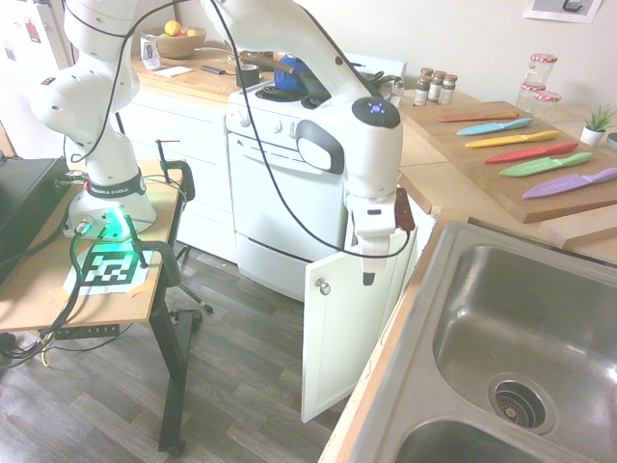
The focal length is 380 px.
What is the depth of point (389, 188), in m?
0.59
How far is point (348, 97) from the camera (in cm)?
61.9
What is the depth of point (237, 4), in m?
0.54
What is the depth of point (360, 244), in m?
0.60
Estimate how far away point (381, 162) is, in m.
0.55
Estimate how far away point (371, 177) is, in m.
0.57
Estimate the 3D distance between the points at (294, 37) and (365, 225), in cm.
31.7
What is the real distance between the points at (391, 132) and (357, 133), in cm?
4.7
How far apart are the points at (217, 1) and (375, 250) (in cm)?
43.3
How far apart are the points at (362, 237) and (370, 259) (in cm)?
4.2
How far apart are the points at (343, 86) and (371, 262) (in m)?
0.30
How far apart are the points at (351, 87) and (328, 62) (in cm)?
5.6
